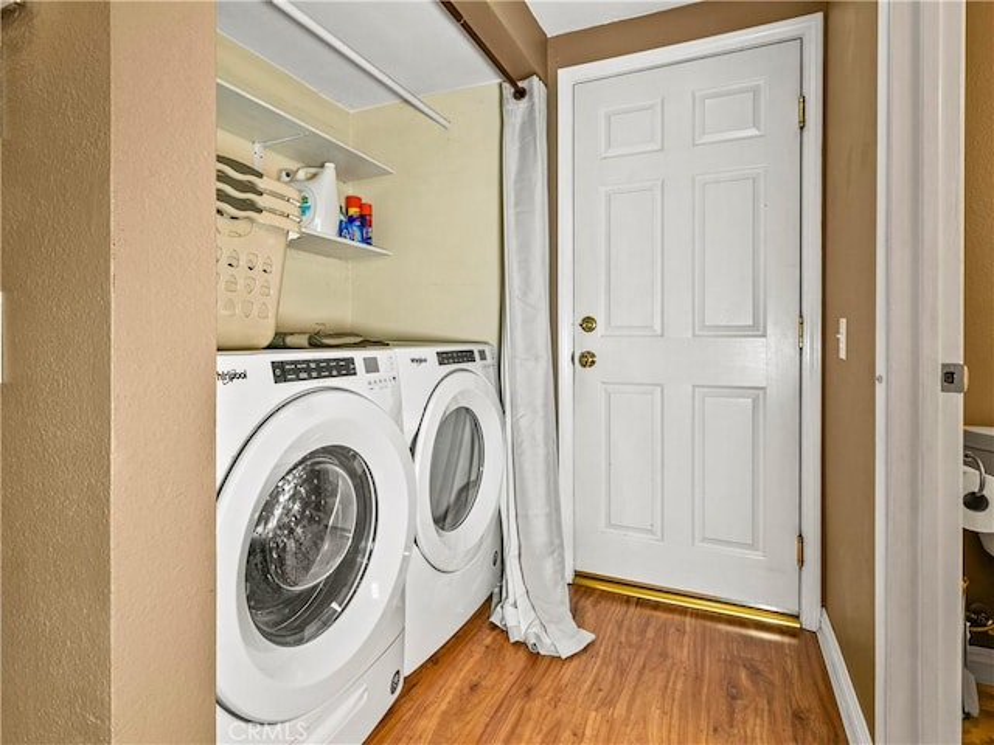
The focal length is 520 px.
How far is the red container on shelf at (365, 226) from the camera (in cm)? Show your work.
Edges: (366, 201), (367, 245)
True size ≈ 18.4 cm
Size in pixels = √((367 − 366)² + (245 − 201)²) = 44 px
Distance from the camera = focal length × true size / size in pixels = 520 × 18.4 / 44 = 217.5 cm
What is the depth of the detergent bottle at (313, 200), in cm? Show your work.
Edges: (325, 162), (325, 236)
True size ≈ 27.9 cm
Size in pixels = 236 − 162 = 74 px
Distance from the camera = focal length × true size / size in pixels = 520 × 27.9 / 74 = 196.1 cm
